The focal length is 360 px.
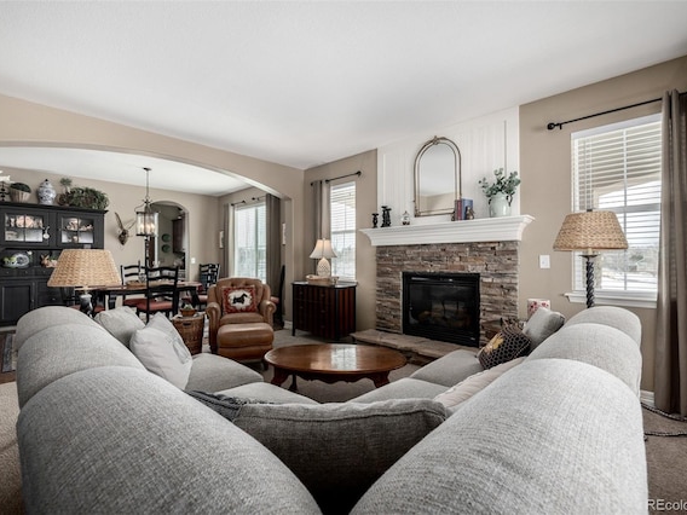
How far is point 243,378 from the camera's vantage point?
2255 millimetres

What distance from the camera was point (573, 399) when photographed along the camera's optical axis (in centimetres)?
66

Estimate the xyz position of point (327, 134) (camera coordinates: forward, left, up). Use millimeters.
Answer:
(4458, 204, 1513)

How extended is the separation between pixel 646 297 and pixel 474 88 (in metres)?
2.28

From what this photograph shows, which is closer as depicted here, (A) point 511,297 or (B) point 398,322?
(A) point 511,297

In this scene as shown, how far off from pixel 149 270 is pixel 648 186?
5341mm

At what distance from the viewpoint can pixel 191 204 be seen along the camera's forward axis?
8.11 meters

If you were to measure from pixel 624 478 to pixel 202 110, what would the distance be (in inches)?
162

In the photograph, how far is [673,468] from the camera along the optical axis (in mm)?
2073

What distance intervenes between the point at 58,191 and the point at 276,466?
7.63 metres

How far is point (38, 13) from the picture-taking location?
225 cm

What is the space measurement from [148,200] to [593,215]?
24.4 ft

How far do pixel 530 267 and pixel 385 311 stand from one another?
187cm

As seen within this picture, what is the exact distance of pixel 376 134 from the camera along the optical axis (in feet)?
14.7

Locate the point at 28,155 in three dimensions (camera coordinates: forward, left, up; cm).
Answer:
(512, 453, 147)

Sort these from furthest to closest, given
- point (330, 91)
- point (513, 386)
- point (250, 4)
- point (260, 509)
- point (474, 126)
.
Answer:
1. point (474, 126)
2. point (330, 91)
3. point (250, 4)
4. point (513, 386)
5. point (260, 509)

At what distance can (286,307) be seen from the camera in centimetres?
609

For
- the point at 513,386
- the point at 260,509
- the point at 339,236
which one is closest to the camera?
the point at 260,509

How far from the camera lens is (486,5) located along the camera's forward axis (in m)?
2.24

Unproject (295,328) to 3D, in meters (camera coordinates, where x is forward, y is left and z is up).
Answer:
(5.45, 0.72, -1.07)

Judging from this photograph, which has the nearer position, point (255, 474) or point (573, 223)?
point (255, 474)

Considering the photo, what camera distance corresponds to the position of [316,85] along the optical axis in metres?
3.22

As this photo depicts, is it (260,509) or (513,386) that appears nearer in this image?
(260,509)
